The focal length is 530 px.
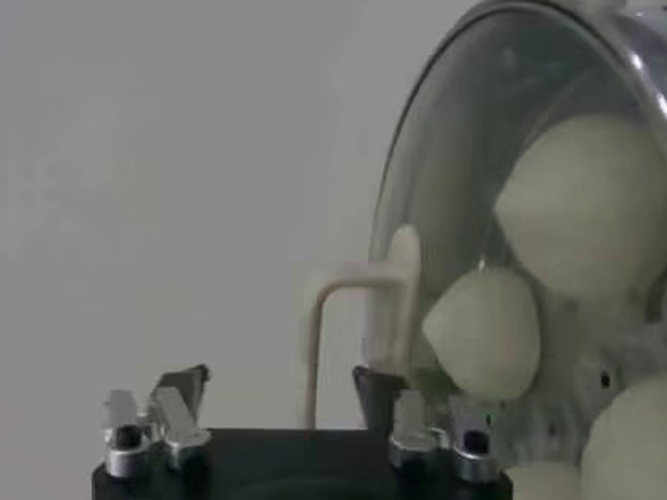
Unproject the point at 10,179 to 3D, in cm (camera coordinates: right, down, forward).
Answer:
(-31.3, -6.9, 47.5)

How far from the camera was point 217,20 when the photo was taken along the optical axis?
0.488 meters

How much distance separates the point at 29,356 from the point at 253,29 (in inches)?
15.71

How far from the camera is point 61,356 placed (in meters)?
0.519

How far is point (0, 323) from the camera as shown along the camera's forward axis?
501mm

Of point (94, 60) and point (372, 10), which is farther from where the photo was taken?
point (372, 10)

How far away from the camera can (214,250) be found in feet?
1.736

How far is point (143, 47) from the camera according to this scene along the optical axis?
1.572 feet

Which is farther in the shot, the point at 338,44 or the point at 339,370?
the point at 339,370

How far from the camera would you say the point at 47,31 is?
1.513ft

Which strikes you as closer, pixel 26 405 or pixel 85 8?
pixel 85 8

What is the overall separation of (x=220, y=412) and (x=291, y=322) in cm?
12.2

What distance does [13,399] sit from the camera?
1.690ft

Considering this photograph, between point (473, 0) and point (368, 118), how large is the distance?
149 mm

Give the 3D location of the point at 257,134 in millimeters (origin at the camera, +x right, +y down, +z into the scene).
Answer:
(-75, -113, 511)

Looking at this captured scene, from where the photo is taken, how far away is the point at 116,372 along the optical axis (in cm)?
53.4

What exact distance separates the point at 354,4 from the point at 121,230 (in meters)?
0.315

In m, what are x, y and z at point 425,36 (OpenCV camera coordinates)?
(0.087, -0.207, 0.525)

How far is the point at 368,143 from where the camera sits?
531mm

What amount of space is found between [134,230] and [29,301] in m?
0.132

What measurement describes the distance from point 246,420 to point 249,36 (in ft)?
1.279
